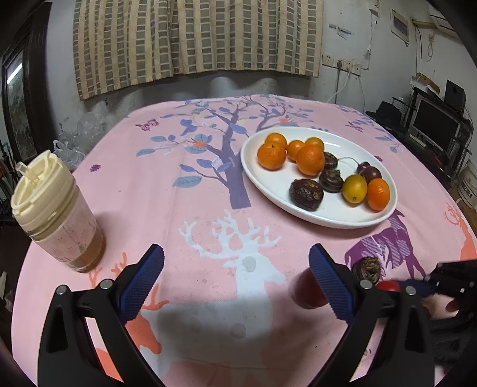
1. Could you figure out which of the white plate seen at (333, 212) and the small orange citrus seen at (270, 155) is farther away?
That would be the small orange citrus.
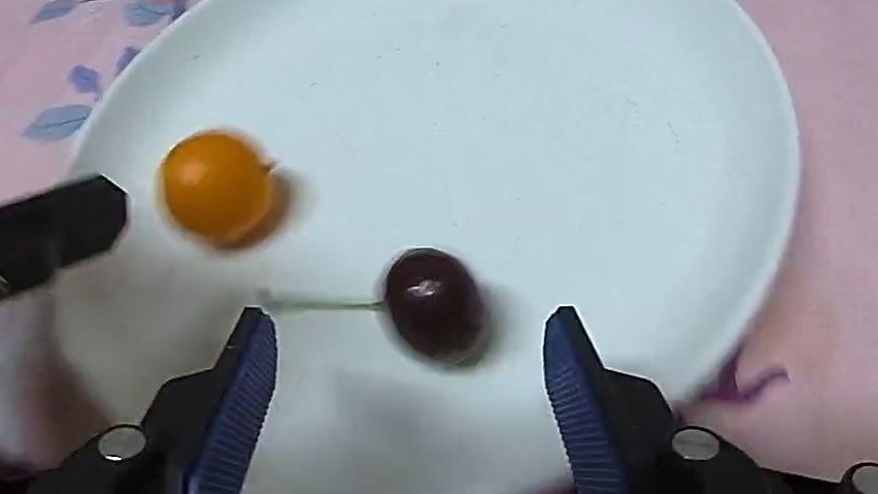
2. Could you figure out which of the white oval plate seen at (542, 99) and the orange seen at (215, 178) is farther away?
That would be the white oval plate.
